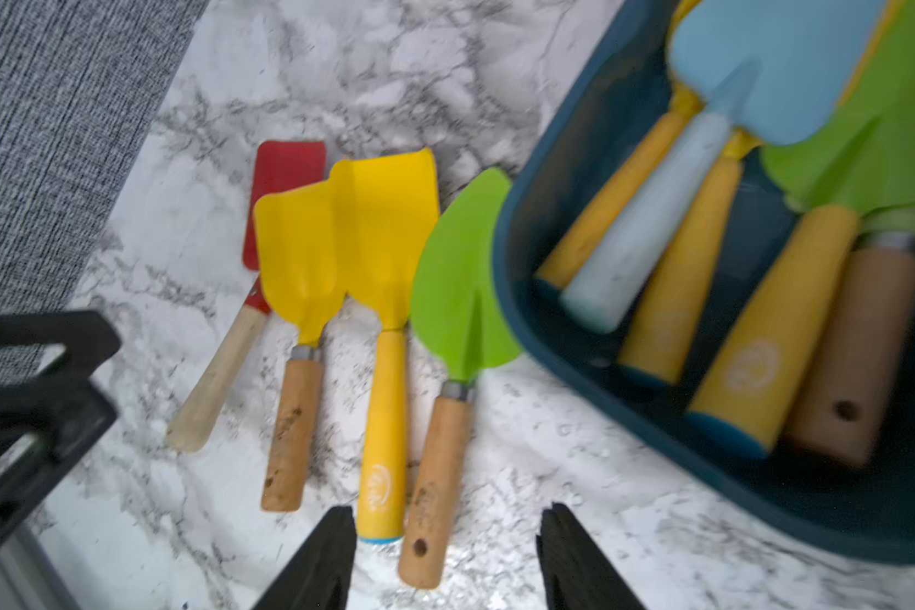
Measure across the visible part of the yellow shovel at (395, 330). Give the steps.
Physical span ≈ 17.4 cm
Edges: (382, 157), (406, 476)
Apparent span = √((406 - 382)² + (476 - 157)²) = 320 px
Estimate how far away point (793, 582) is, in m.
0.151
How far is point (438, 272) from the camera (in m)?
0.207
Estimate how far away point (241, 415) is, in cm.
26.0
